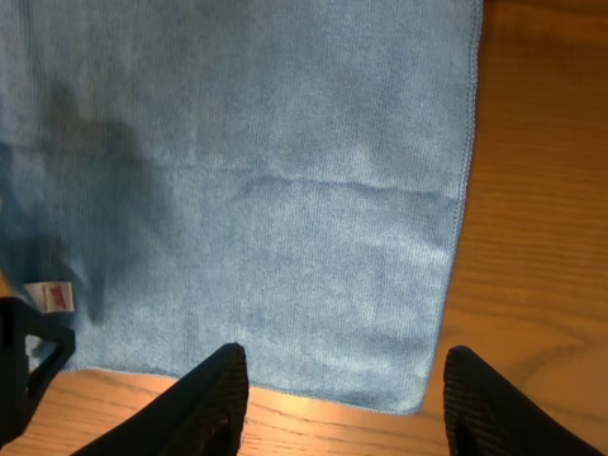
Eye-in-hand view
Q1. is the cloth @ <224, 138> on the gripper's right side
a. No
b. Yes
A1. a

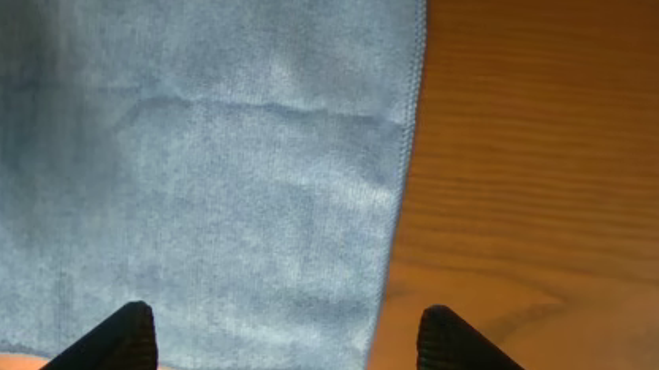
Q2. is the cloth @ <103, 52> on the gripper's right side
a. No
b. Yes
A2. a

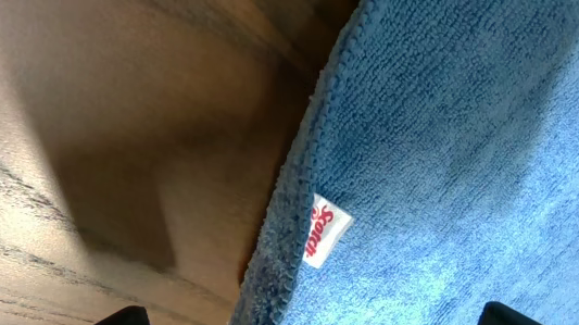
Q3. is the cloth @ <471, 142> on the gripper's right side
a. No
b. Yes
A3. b

